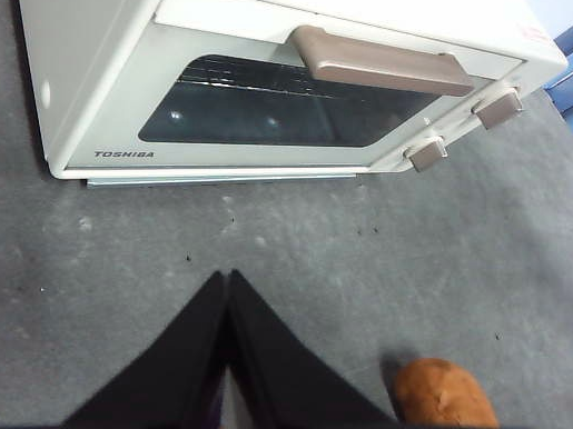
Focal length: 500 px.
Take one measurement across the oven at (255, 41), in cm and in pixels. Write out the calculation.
True size ≈ 39.0 cm
Opposite edges: (25, 41), (551, 41)
Apparent size = 551 - 25 = 526 px
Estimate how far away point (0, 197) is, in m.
0.327
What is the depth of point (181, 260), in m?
0.371
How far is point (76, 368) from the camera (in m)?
0.298
